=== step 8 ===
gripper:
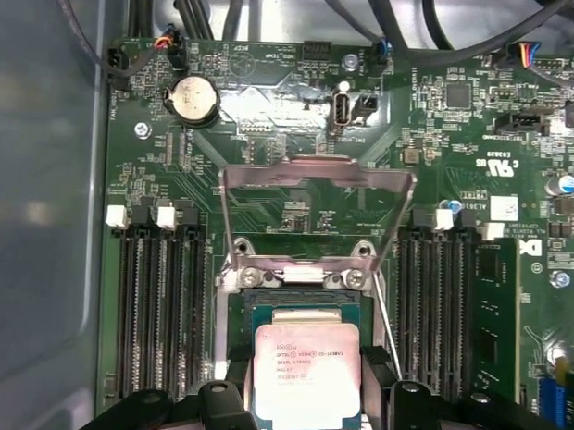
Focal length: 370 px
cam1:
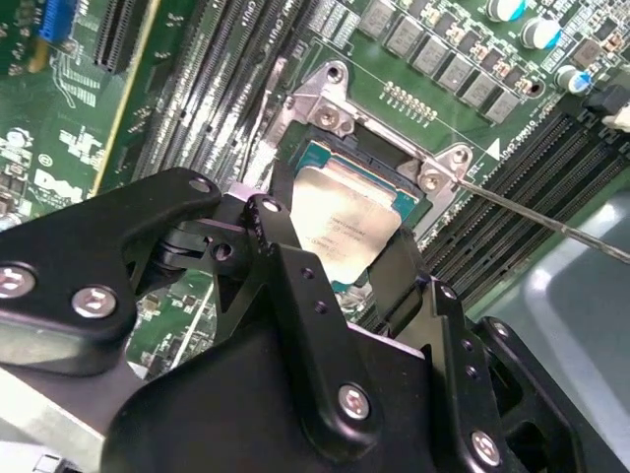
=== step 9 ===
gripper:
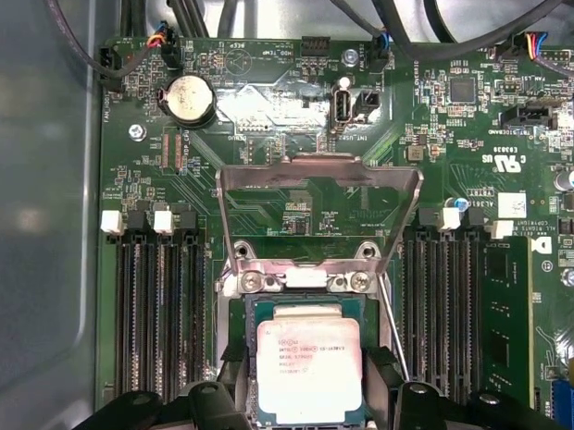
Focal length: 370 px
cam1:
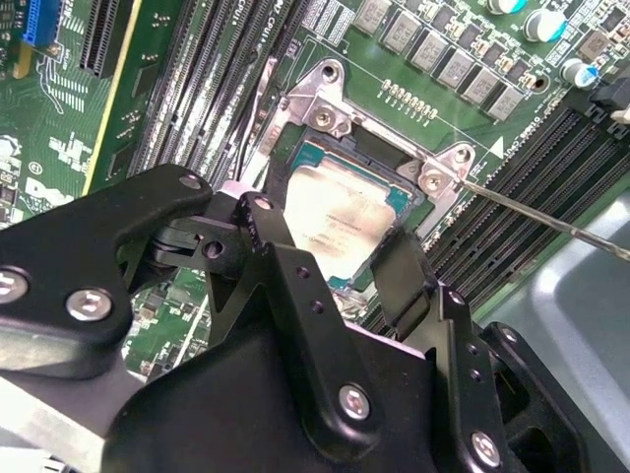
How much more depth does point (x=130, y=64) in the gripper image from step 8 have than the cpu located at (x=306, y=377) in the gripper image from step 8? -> 26 millimeters
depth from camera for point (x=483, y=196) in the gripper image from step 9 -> 167 millimeters
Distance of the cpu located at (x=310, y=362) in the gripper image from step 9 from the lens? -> 151 millimeters
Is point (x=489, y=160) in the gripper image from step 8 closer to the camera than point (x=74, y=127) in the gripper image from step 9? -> No
